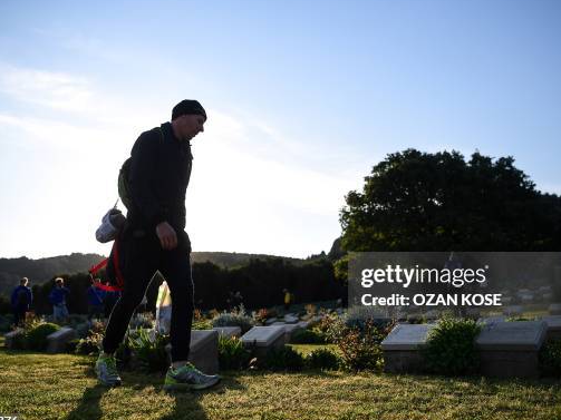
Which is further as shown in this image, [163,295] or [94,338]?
[94,338]

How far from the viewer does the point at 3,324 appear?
884 inches

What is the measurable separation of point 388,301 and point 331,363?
55.9 ft

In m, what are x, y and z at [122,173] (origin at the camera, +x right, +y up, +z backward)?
(-1.26, 0.29, -4.32)

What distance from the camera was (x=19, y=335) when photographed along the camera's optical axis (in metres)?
11.0

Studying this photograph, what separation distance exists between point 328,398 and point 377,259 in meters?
22.9

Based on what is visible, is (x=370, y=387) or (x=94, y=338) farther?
(x=94, y=338)

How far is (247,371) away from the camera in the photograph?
241 inches

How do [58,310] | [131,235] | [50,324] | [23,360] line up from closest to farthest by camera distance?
1. [131,235]
2. [23,360]
3. [50,324]
4. [58,310]

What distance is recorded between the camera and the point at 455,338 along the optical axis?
541 cm

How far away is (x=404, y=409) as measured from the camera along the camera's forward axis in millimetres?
3325

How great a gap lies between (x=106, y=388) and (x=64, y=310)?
17863 mm

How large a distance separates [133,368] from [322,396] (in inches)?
113

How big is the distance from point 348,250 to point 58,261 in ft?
101

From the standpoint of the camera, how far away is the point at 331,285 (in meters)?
36.4

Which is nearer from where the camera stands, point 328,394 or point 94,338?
point 328,394

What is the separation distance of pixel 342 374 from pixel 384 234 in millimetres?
21205

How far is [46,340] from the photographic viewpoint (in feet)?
34.4

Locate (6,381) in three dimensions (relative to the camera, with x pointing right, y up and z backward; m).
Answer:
(-2.46, -1.54, -4.89)

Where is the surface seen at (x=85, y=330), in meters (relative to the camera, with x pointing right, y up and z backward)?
(-4.61, -2.85, -12.86)

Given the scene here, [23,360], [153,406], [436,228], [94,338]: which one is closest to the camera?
[153,406]

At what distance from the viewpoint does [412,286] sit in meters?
26.0

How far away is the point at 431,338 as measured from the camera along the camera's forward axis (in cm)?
558
